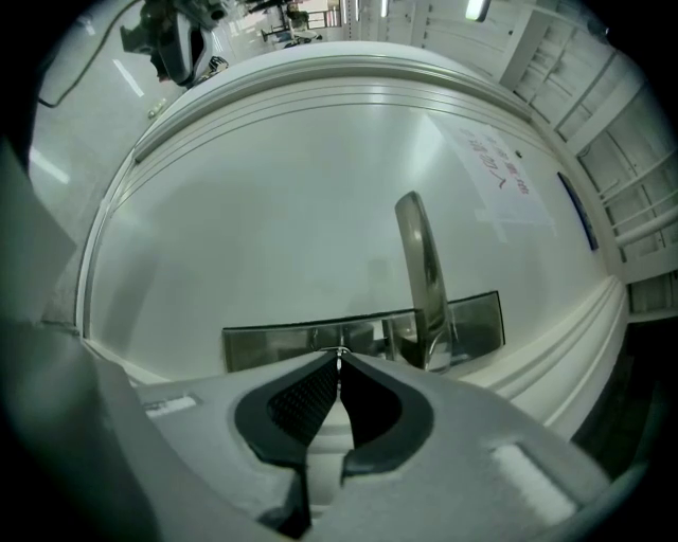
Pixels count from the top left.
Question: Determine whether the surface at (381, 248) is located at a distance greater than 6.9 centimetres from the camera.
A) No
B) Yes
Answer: B

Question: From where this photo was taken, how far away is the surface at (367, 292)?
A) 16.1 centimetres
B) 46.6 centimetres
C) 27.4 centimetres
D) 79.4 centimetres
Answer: A

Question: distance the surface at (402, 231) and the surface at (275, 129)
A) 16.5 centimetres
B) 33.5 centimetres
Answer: B

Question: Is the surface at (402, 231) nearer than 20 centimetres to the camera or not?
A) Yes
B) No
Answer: A

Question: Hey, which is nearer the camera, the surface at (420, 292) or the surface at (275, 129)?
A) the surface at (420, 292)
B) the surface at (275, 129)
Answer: A

